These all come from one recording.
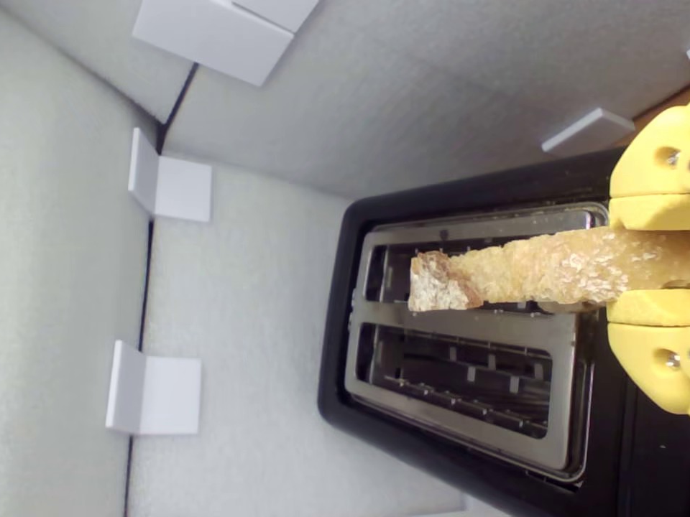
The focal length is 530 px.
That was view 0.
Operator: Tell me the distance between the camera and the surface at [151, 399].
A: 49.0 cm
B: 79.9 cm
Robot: A
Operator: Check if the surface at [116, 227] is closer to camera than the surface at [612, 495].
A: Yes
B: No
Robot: B
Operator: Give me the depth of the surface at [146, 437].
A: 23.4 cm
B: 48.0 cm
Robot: B
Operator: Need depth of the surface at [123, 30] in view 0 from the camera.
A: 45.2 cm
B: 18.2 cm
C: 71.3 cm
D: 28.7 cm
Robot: A
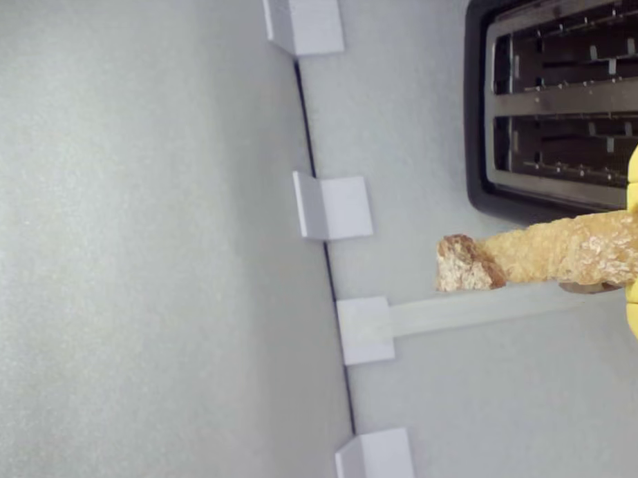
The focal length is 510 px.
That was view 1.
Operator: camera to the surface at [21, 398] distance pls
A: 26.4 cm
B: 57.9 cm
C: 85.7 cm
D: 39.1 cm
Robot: D
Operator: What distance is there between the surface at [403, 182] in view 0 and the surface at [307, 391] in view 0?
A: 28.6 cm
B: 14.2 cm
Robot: A
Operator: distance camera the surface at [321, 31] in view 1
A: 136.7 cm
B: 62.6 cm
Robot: B
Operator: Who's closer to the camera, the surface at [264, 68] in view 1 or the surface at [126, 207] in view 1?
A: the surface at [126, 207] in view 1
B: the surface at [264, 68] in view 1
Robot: A
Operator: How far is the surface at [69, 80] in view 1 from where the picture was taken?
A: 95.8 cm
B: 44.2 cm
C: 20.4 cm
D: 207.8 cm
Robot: B
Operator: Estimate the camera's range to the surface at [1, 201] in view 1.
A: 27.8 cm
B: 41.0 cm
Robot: B
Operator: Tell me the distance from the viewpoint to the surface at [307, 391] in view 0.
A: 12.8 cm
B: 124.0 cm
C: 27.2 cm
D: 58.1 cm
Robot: D
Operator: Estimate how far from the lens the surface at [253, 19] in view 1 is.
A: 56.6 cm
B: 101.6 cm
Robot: A
